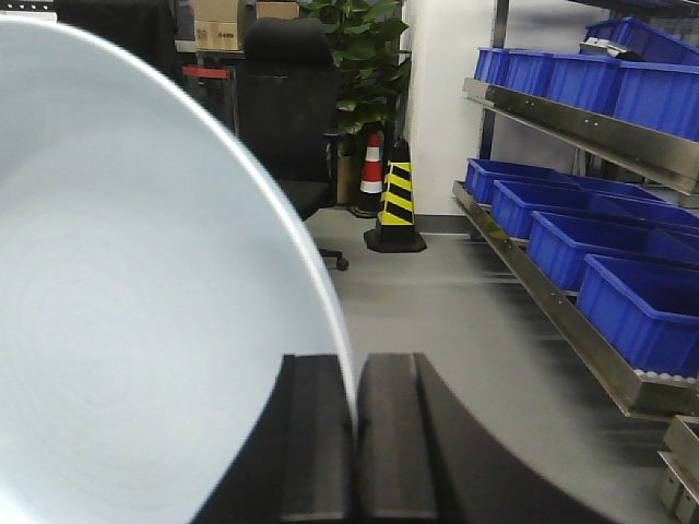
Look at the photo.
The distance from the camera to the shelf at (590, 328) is 150.3 centimeters.
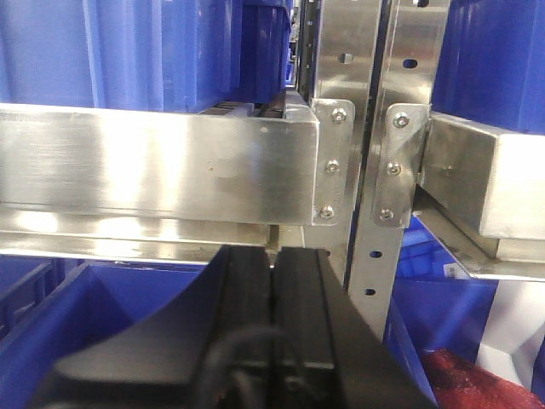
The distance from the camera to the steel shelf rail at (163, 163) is 26.6 centimeters.
